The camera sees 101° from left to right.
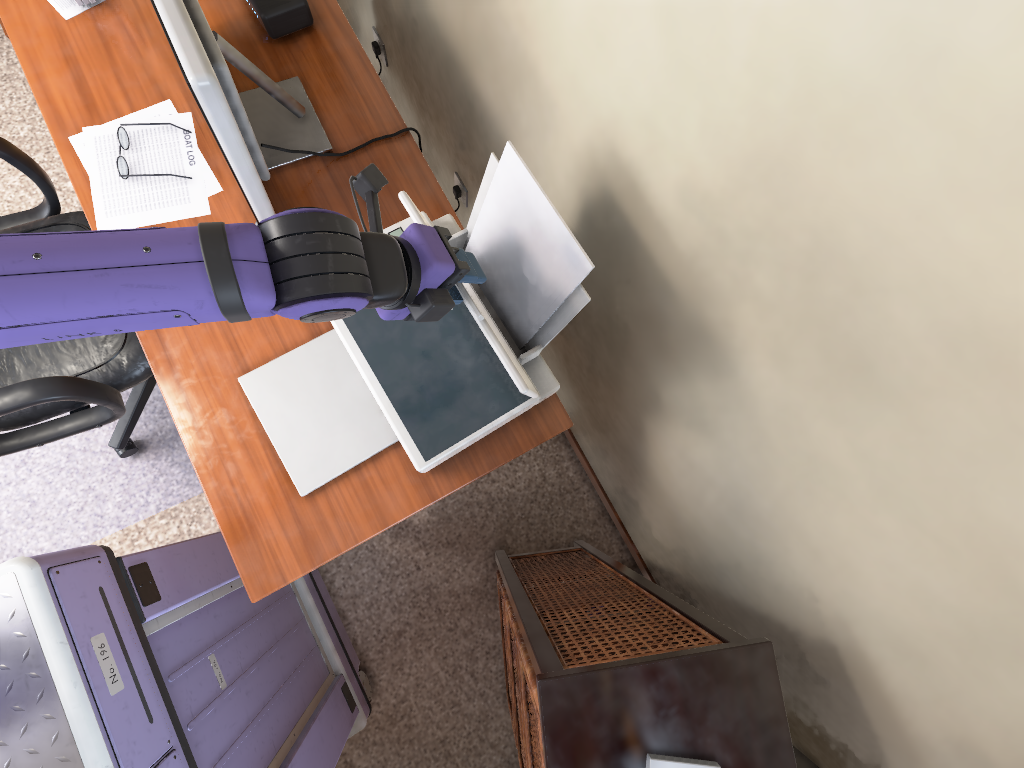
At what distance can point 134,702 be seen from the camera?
62.0 centimetres

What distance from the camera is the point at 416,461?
703 mm

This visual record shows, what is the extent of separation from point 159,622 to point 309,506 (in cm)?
32.6

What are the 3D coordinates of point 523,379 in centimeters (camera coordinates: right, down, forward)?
(1.4, -0.6, 51.9)

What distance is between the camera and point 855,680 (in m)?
0.719

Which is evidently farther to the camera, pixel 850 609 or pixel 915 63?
pixel 850 609

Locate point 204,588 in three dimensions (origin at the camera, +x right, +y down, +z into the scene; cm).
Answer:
(-63.6, 42.3, 87.5)

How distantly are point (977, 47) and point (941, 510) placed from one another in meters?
0.418

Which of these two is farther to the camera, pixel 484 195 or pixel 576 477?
pixel 576 477

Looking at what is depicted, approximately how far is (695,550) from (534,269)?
2.767 ft

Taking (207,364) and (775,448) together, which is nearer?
(775,448)

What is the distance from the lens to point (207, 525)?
145.8cm

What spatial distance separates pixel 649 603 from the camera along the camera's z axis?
93.7 centimetres

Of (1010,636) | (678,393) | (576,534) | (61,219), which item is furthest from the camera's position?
(576,534)

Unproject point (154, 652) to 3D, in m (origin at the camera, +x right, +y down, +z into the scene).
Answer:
(-0.611, 0.459, 0.723)

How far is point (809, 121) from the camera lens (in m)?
0.387

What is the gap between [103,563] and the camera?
0.682m

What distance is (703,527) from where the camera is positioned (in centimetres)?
96.9

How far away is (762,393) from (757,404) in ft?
0.086

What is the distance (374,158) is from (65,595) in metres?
0.930

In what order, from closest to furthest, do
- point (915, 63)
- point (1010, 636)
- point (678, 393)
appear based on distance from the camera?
point (915, 63) → point (1010, 636) → point (678, 393)

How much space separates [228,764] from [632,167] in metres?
1.216

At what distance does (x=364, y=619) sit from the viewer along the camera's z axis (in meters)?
1.454
